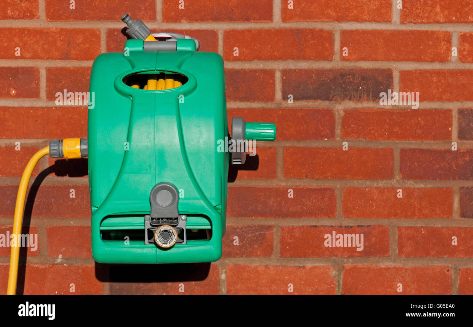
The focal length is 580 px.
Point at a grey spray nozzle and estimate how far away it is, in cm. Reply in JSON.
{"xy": [135, 28], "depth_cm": 106.8}
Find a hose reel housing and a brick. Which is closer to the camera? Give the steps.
Hose reel housing: at (157, 153), depth ≈ 91.0 cm
Brick: at (198, 34), depth ≈ 117.8 cm
Comparison: 91.0 < 117.8
Closer to the camera: hose reel housing
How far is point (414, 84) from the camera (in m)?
1.19
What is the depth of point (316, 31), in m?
1.18
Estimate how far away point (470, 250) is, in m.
1.20
